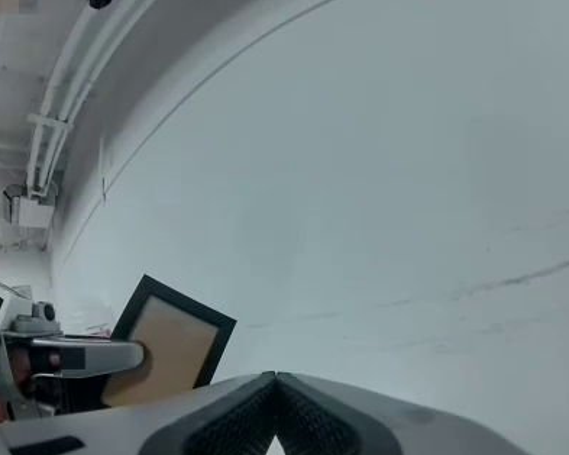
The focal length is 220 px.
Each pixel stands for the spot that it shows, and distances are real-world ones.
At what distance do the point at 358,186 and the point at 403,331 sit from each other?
1.222ft

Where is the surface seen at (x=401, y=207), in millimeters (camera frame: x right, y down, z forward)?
(276, -53, 491)

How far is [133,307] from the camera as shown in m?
0.185

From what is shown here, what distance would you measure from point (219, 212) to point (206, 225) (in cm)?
7.7

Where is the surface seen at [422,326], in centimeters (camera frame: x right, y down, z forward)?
(32.6, 21.9, 42.8)

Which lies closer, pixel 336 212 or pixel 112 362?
pixel 112 362

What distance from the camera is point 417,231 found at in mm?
468

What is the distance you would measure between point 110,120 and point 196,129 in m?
1.353

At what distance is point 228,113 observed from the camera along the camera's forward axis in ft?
2.597

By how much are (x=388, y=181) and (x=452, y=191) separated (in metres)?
0.150

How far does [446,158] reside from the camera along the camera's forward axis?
1.483 ft

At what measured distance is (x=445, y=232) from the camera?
1.435 feet

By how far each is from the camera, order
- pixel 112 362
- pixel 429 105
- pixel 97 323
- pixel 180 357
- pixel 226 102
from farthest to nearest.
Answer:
1. pixel 97 323
2. pixel 226 102
3. pixel 429 105
4. pixel 180 357
5. pixel 112 362

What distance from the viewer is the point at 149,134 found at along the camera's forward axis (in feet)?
3.507

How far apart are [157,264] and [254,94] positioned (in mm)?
813

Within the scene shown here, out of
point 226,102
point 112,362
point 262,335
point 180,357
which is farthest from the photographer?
point 226,102

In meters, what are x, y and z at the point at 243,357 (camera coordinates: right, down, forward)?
(-0.137, 0.432, 0.642)

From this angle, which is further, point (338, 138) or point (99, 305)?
point (99, 305)

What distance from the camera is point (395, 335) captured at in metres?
0.453

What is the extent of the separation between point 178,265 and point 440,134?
96.7cm

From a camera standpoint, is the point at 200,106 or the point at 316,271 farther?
the point at 200,106

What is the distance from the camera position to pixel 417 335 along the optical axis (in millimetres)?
429

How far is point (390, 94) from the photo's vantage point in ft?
1.735
